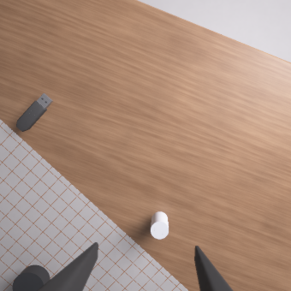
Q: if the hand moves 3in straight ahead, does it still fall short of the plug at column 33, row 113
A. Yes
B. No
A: A
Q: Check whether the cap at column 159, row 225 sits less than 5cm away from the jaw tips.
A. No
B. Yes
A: A
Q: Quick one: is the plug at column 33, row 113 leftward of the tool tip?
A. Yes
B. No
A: A
